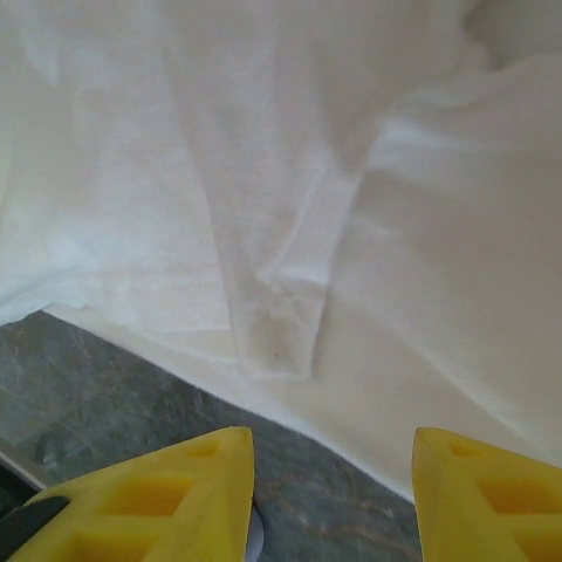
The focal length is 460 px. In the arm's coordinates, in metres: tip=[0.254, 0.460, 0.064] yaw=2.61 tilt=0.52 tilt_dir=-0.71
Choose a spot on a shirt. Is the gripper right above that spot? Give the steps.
Shirt: at (275, 328)
Where the gripper would land: (406, 359)
Offset right in the picture: about -0.043 m
Offset up in the picture: about 0.000 m
Picture right, in the arm's axes = (cos(yaw), sin(yaw)) = (cos(2.61), sin(2.61)) = (-0.862, 0.507)
Picture up, in the arm's axes = (-sin(yaw), cos(yaw)) = (-0.507, -0.862)
Move = offset right * picture right + offset up * picture up = -0.043 * (-0.862, 0.507) + 0.000 * (-0.507, -0.862) = (0.037, -0.022) m
Target = tip + move = (0.254, 0.460) + (0.037, -0.022) = (0.291, 0.438) m
Distance to move = sqrt(0.037^2 + (-0.022)^2) = 0.043 m
Lined up (within 0.02 m)? 0.043 >= 0.02, so no
